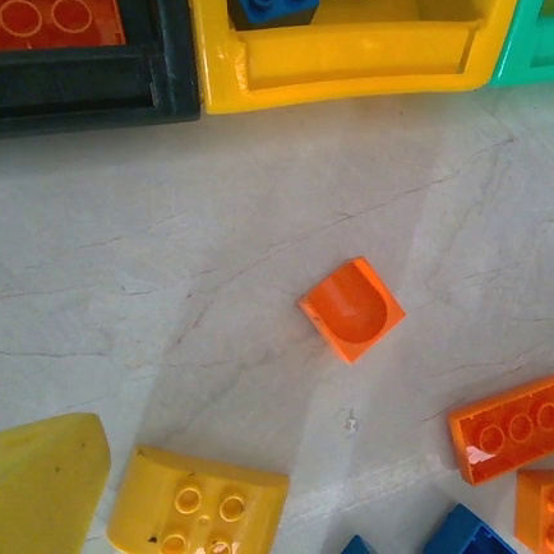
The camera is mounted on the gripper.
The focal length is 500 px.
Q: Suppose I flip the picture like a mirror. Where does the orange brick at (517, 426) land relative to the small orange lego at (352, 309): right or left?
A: Left
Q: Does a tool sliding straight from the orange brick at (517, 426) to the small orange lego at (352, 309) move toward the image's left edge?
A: Yes
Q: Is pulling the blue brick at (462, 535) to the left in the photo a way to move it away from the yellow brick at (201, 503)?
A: No
